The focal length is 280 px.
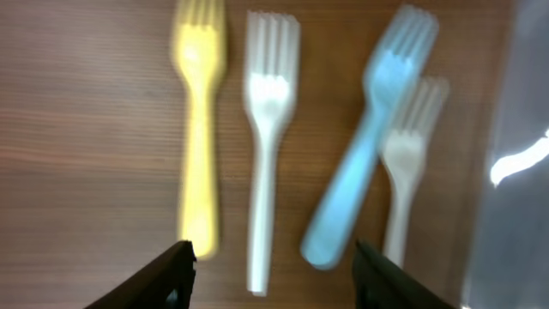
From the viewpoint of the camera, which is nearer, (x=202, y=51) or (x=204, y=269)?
(x=202, y=51)

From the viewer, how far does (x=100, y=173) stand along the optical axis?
0.575ft

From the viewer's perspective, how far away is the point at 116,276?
18.4 cm

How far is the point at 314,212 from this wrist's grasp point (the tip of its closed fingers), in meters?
0.087

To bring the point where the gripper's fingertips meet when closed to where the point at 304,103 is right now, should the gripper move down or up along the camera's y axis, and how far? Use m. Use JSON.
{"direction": "up", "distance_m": 0.065}

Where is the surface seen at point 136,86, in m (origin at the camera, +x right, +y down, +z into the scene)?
(-0.084, -0.042, 0.169)

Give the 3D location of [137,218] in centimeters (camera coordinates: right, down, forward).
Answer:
(-8.9, 4.1, 17.9)

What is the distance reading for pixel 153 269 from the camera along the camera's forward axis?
7.1 centimetres

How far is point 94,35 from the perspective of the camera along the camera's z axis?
16.5 centimetres

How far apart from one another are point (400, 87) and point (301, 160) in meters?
0.073

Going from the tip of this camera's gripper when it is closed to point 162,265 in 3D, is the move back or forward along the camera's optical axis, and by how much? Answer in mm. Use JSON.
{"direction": "back", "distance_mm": 22}

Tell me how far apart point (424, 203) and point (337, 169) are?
0.061 m

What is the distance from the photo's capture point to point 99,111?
0.171 m

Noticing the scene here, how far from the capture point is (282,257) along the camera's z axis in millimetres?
182

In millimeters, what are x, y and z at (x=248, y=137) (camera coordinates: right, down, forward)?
(-17, -11, 173)

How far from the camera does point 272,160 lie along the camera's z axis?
0.174 meters

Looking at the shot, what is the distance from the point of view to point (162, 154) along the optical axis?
6.85 inches

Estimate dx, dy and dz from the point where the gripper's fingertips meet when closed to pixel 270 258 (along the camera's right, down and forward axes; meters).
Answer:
(-0.002, 0.034, 0.087)

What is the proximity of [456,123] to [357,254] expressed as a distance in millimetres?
128

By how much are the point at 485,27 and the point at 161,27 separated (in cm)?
19.4

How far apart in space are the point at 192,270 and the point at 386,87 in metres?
0.141

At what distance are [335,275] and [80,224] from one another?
17.0cm

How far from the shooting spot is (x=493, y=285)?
184 millimetres
